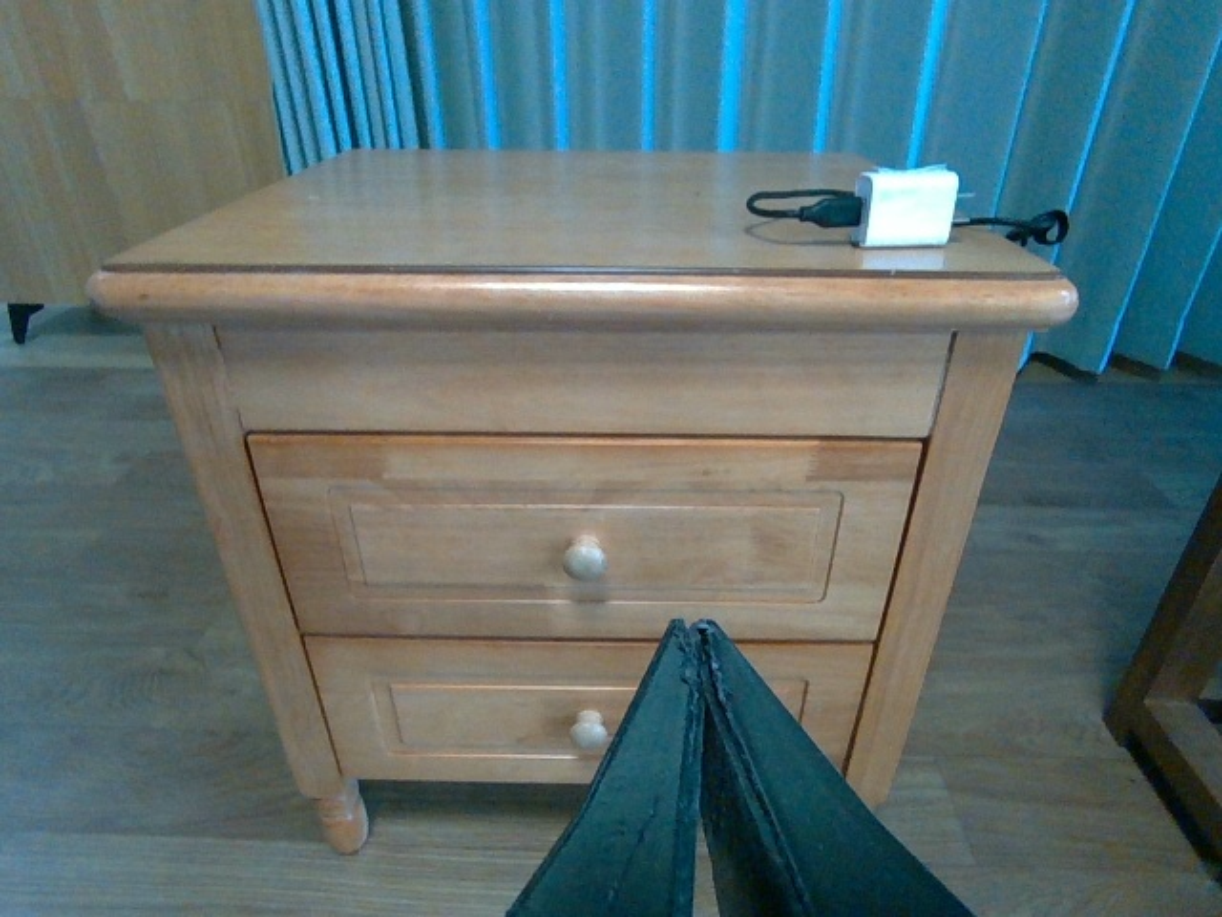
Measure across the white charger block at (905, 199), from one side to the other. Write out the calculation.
Physical size ≈ 3.8 cm
Edges: (905, 170), (905, 245)
Size in pixels = 245 − 170 = 75 px
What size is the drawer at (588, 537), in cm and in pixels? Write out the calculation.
Physical size ≈ 37.5 cm
Edges: (274, 533), (898, 542)
Size in pixels = √((898 − 274)² + (542 − 533)²) = 624 px
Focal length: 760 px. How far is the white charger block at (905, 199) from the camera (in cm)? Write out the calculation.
Distance = focal length × physical size ÷ size in pixels = 760 × 3.8 ÷ 75 = 38.5 cm
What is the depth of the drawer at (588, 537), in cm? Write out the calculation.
Distance = focal length × physical size ÷ size in pixels = 760 × 37.5 ÷ 624 = 45.7 cm
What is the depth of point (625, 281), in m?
0.367
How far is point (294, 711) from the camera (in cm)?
53.8
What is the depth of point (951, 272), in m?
0.372
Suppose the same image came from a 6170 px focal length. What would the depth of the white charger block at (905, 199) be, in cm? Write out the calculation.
Distance = focal length × physical size ÷ size in pixels = 6170 × 3.8 ÷ 75 = 312.6 cm
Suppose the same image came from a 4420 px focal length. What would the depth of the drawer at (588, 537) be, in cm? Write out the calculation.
Distance = focal length × physical size ÷ size in pixels = 4420 × 37.5 ÷ 624 = 265.6 cm
